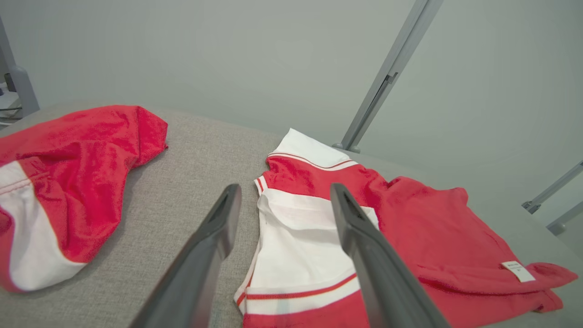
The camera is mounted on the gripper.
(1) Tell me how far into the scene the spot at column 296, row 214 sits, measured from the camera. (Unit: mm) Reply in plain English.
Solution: The spot at column 296, row 214 is at a depth of 238 millimetres.
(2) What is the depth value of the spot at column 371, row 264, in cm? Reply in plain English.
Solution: The camera sees the spot at column 371, row 264 at a depth of 6.7 centimetres.
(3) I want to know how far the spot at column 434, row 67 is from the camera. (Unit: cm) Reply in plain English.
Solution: The estimated depth of the spot at column 434, row 67 from the camera is 62.9 centimetres.
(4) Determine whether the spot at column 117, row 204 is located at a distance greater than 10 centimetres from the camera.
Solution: Yes.
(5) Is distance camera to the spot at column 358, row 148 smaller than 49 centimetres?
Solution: No.
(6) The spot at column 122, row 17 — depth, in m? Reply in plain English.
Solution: The camera is separated from the spot at column 122, row 17 by 0.492 metres.
